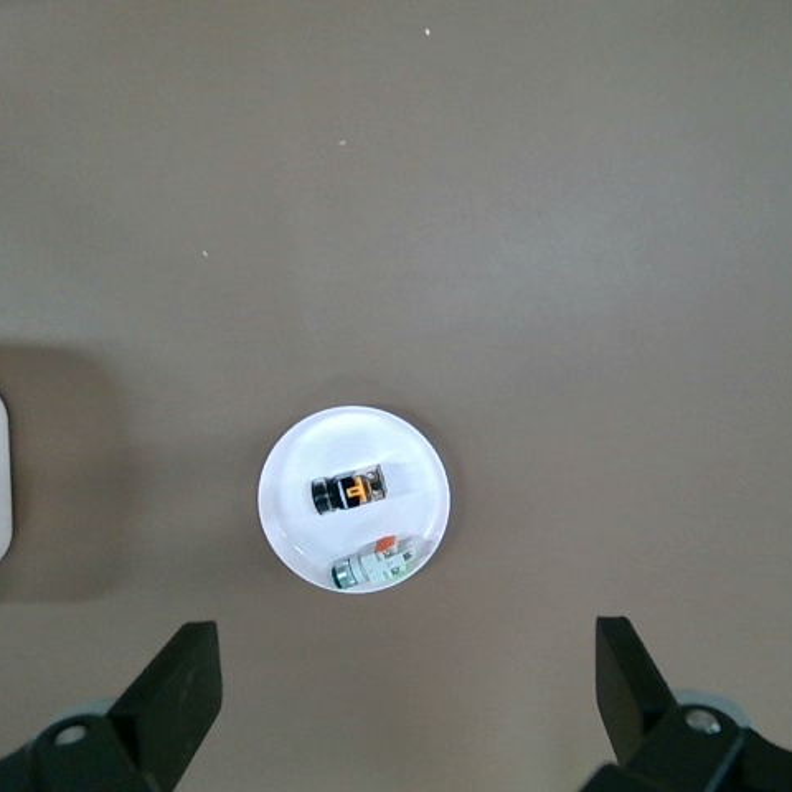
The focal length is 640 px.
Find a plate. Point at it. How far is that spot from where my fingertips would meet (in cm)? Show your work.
Where the fingertips would meet: pixel (407, 631), depth ≈ 16.4 cm
Plate: pixel (292, 497), depth ≈ 62.6 cm
Forward = object depth − fingertip depth = 62.6 − 16.4 = 46.2 cm
Right of the fingertips ≈ -14.2 cm
Down from the fingertips ≈ 3.7 cm
Total distance = √(forward² + right² + down²) = √(46.2² + (-14.2)² + 3.7²) = 48.5 cm
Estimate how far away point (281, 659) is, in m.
0.647
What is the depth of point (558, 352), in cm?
61.9
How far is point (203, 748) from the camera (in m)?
0.655
